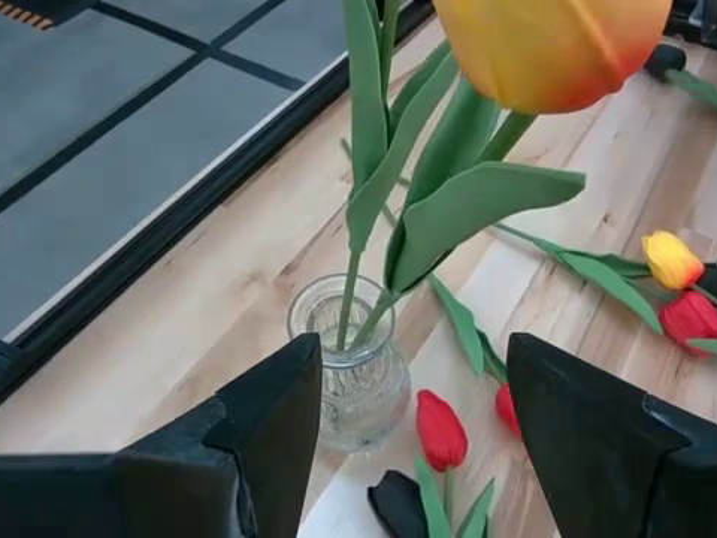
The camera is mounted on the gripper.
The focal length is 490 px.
The 3D distance between the spot at 177,289 and the blooms located at 442,434 comes to 0.24m.
In this image, the depth of the blooms located at 442,434 is roughly 0.30m.
In this image, the depth of the spot at 254,91 is roughly 1.93m.
Of the spot at 11,202 and the spot at 610,513, the more distant from the viewpoint is the spot at 11,202.
Along the camera's viewing axis, the spot at 0,70 is 2.10m out.
